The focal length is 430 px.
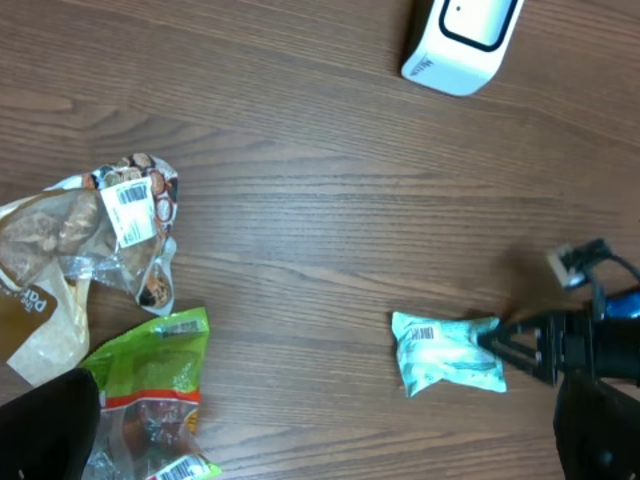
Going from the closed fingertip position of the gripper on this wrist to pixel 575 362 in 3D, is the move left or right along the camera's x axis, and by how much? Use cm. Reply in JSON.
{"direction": "right", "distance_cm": 23.2}

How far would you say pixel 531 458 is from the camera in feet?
1.663

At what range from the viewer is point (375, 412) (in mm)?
459

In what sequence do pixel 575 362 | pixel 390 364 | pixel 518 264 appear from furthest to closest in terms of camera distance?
pixel 518 264
pixel 390 364
pixel 575 362

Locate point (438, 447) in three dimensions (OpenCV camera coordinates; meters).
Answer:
(0.131, 0.230, 0.477)

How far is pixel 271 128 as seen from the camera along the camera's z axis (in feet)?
1.434

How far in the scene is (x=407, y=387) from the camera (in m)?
0.455

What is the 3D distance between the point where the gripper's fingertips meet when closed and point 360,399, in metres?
0.386

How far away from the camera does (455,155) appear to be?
1.607 ft

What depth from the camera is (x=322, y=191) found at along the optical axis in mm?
449

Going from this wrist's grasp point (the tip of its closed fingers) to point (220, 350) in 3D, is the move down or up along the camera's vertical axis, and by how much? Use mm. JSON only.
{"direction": "down", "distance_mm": 73}

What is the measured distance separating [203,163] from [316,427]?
28.9 centimetres

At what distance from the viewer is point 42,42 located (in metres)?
0.386

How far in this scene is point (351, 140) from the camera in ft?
1.503

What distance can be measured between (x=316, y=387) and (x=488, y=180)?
30.1 centimetres

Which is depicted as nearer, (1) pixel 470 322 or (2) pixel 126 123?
(2) pixel 126 123

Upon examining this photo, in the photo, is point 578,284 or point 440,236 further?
point 440,236

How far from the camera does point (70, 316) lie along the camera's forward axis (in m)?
0.345

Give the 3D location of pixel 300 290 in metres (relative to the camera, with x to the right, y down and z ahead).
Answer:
(-0.020, 0.051, 0.441)

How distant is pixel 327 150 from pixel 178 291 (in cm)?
20.6

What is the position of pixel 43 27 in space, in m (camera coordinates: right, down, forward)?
(-0.249, -0.191, 0.387)

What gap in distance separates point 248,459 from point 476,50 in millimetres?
462

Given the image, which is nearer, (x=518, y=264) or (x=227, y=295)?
(x=227, y=295)

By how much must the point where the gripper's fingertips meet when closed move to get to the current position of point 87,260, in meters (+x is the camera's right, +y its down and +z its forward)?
(-0.180, -0.018, 0.240)

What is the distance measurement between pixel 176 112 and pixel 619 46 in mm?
558

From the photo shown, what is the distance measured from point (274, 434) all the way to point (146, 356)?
15.1cm

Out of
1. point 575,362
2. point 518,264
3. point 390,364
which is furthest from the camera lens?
point 518,264
